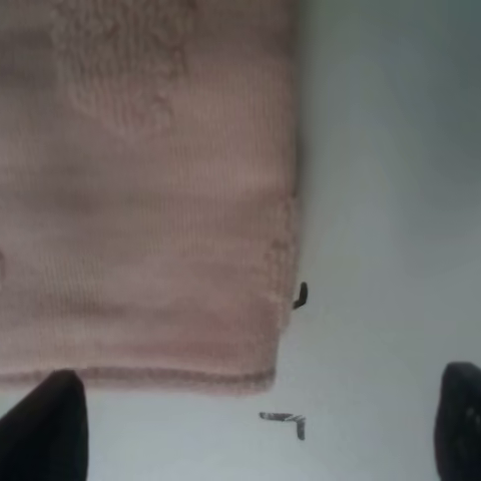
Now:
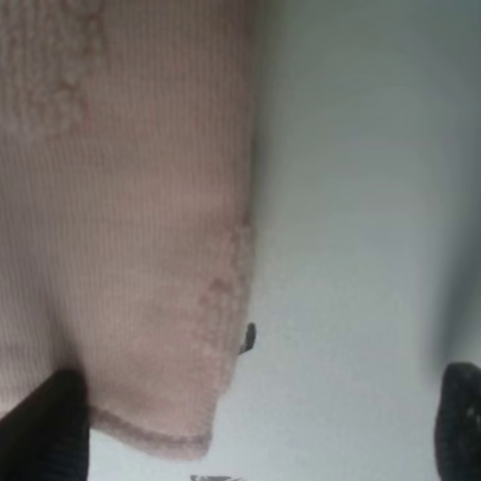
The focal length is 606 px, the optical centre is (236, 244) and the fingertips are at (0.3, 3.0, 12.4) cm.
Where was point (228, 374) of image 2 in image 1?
[288, 318]
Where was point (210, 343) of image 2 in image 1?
[274, 291]
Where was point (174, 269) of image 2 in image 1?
[242, 233]
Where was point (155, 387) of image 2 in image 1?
[231, 332]
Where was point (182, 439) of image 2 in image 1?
[254, 375]
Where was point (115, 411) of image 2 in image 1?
[198, 360]
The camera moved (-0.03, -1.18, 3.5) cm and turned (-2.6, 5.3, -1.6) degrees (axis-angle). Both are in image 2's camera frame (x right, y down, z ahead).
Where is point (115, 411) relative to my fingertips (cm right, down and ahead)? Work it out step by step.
Same point in image 1: (198, 360)
Lens distortion: small
With the camera's turn undone = (198, 360) rotated by (2.6, -5.3, 1.6) degrees = (139, 331)
Shift in y = 331 - 411 = -80 px
Pixels from centre = 331 - 244 = 87 px
Depth = (focal length * move down - pixels from centre * move ahead) / shift = (606 * (-1.18) - 87 * 3.5) / (-80) = (-715.08 - 304.5) / (-80) = -1019.58 / (-80) = 12.7 cm
Right of the camera = (x - centre x) * depth / focal length = (115 - 236) * 12.7 / 606 = -2.5 cm
Down from the camera = (y - centre y) * depth / focal length = (411 - 244) * 12.7 / 606 = 3.5 cm
From the fingertips = (right, down, depth) - fingertips = (-2.5, 3.5, 12.7) - (0.3, 3.0, 12.4) = (-2.8, 0.5, 0.3) cm
Is that point where the fingertips would close? maybe
